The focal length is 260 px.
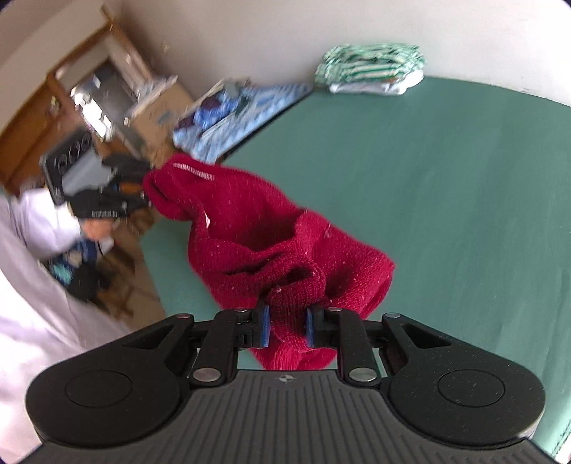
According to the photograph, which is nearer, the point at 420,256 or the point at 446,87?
the point at 420,256

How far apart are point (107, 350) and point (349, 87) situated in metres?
0.668

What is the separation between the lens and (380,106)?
50.7 centimetres

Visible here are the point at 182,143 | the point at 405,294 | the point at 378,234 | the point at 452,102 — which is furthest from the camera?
the point at 182,143

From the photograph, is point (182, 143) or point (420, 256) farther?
point (182, 143)

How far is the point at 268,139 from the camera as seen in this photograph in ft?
1.944

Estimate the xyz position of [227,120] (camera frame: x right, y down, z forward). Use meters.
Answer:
(-0.198, -0.377, 0.827)

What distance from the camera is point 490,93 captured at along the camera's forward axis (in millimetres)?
401

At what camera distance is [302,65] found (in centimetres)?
76.9

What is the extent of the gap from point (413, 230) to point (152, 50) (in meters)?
1.727

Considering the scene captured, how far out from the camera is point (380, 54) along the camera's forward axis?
1.531 feet

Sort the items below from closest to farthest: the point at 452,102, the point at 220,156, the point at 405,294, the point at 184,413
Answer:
the point at 184,413 < the point at 405,294 < the point at 452,102 < the point at 220,156

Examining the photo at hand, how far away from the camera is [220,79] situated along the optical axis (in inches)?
42.95

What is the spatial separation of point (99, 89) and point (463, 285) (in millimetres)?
2724

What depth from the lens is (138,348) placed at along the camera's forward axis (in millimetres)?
61

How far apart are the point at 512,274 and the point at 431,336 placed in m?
0.249

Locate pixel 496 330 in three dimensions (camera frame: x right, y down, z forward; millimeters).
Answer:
(206, 94, 193)

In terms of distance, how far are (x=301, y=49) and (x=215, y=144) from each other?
1.364 feet

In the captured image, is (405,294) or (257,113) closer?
(405,294)

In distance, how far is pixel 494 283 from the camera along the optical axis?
0.223 m

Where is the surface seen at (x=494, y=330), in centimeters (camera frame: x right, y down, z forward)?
(20.3, 9.5, 19.4)

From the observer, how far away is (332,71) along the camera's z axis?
55.1 centimetres

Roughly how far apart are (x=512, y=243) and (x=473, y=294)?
3.50 inches
